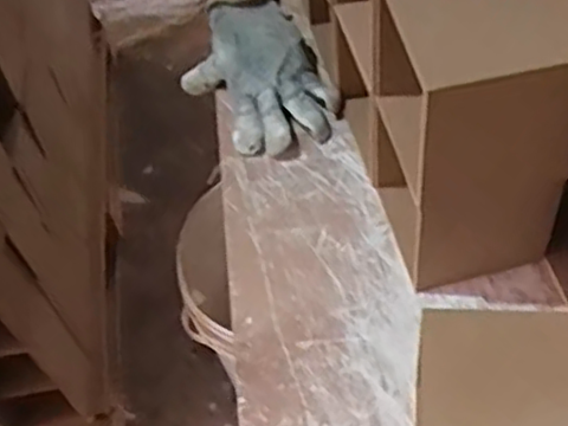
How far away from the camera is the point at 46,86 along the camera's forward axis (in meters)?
1.238

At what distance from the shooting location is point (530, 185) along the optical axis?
1.759 feet

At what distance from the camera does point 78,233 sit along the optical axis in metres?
1.297

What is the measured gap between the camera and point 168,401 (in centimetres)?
136.6

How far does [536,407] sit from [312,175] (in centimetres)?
32.9

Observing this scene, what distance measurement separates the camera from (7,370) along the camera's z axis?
1083mm

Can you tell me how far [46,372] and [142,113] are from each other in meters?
0.846

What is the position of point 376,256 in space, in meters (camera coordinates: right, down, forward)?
(0.075, 0.035, 0.644)

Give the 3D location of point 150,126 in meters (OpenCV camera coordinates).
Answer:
(-0.287, -0.188, 1.796)

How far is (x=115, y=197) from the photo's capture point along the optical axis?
160.0 cm

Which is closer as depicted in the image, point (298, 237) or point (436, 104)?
point (436, 104)

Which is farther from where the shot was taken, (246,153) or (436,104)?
(246,153)

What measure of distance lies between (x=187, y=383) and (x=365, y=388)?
84.6cm

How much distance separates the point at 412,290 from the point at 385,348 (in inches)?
2.17

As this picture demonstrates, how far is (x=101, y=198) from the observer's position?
1373mm

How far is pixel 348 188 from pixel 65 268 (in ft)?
2.290

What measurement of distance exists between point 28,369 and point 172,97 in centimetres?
84.0

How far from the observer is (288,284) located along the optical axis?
0.637 metres

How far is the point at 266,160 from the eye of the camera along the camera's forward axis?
71.8 centimetres

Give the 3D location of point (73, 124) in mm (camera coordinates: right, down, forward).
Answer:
(-334, -140, 1329)
